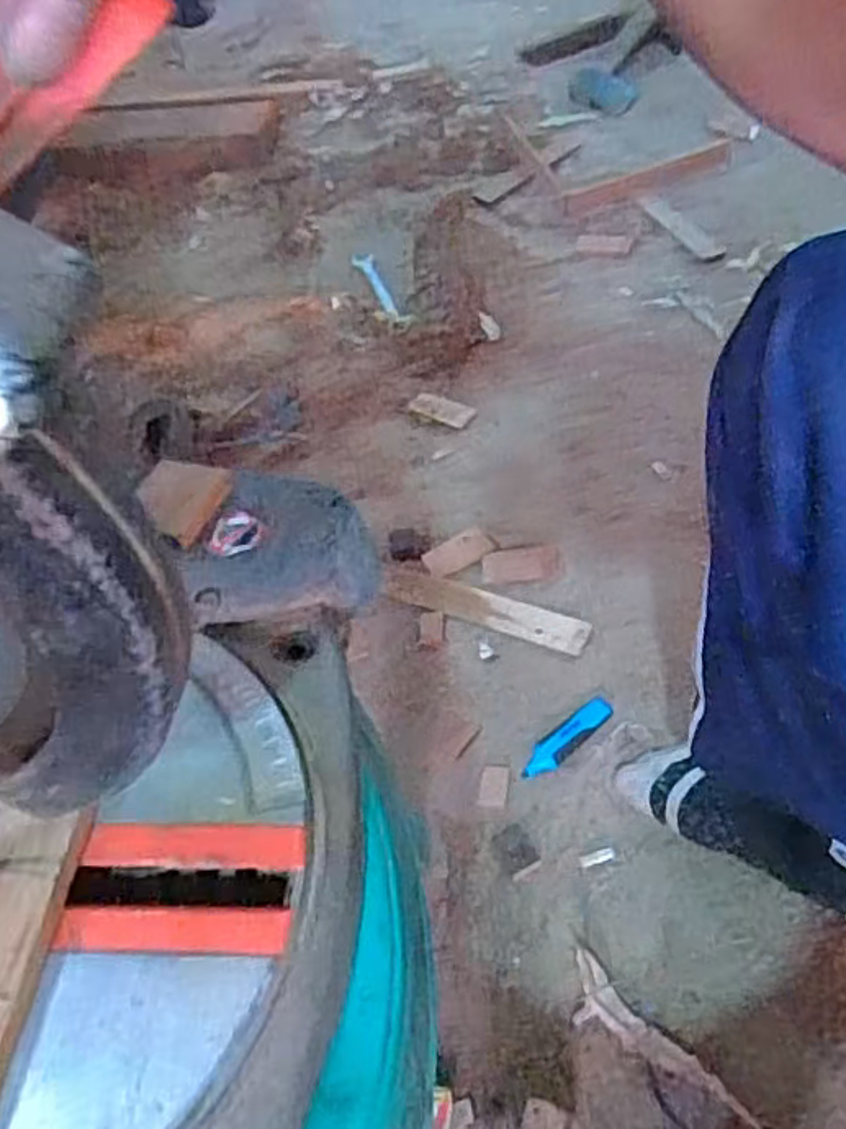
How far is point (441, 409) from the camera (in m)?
1.147
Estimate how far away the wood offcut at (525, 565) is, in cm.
96.1
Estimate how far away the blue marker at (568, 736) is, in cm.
83.9
